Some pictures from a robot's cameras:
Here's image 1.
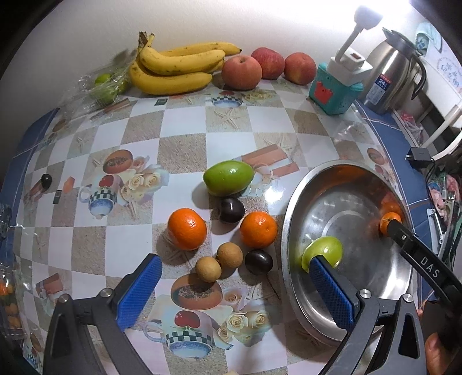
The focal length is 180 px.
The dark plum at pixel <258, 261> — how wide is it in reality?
2.7 cm

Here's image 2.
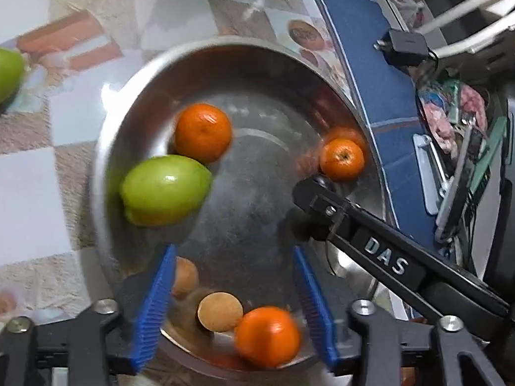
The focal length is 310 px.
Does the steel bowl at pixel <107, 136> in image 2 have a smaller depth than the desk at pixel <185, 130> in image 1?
yes

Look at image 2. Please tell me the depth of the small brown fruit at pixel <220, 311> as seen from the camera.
16.4 cm

